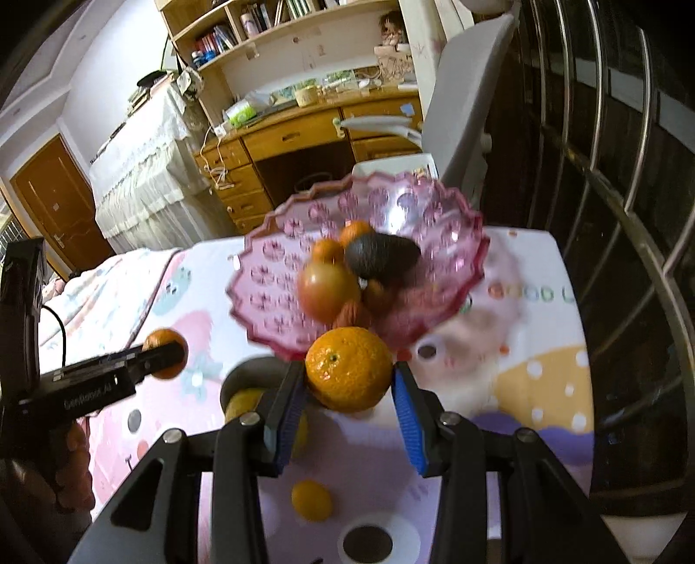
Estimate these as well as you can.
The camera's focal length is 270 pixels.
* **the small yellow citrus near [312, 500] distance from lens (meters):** 0.160
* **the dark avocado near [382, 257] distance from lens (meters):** 0.264
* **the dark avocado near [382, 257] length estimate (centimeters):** 7.6
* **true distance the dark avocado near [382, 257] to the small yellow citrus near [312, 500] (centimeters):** 23.1
